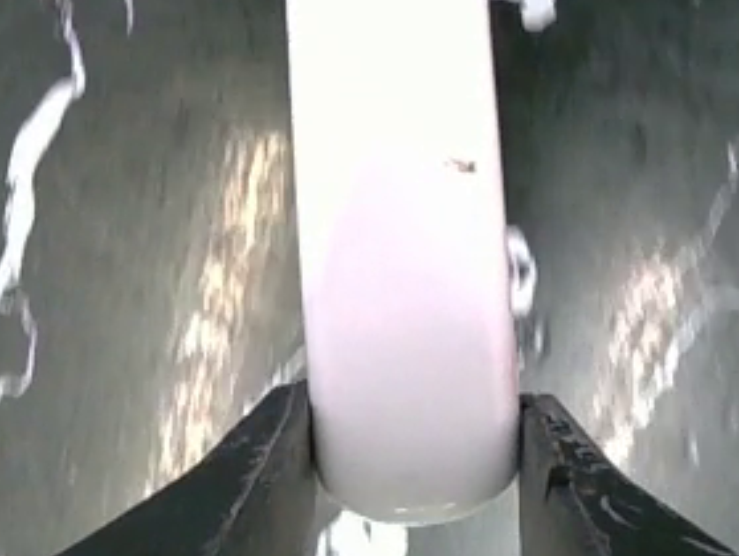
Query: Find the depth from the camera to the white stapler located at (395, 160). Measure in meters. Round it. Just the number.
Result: 0.14
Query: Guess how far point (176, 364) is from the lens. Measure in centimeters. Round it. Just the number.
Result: 22
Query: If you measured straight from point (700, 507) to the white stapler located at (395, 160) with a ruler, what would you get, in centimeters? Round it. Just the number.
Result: 12
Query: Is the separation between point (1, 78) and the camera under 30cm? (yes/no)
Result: yes
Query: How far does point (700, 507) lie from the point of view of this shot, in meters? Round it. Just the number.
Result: 0.22
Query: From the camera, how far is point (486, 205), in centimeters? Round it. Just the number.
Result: 14
